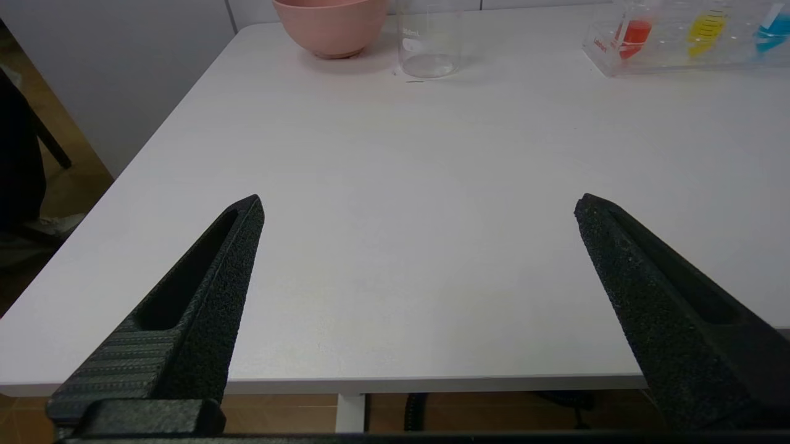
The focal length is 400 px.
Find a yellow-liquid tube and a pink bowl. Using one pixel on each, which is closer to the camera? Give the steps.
Yellow-liquid tube: pixel (706, 28), depth ~ 42.2 cm
Pink bowl: pixel (333, 26), depth ~ 46.7 cm
Compare the depths: 42.2 < 46.7
Answer: yellow-liquid tube
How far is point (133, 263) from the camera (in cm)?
28.9
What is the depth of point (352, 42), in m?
0.495
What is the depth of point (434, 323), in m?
0.238
